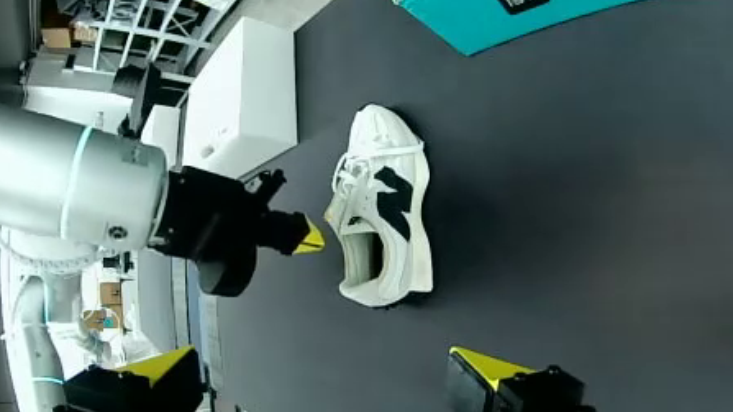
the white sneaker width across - 12.6 cm.
